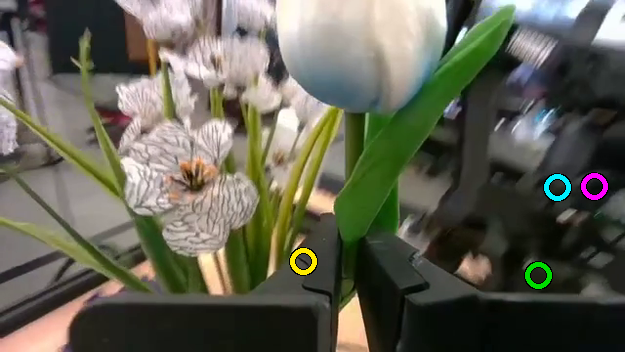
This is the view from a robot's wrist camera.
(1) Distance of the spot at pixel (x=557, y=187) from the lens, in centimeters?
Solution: About 25.5 centimetres
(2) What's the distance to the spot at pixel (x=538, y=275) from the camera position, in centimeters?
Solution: About 25.8 centimetres
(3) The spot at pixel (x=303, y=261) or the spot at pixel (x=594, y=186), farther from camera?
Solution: The spot at pixel (x=594, y=186)
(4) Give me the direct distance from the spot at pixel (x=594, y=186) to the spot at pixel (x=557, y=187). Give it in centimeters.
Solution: About 2.3 centimetres
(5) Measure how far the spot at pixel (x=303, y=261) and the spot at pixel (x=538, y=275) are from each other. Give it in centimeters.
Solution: About 27.1 centimetres
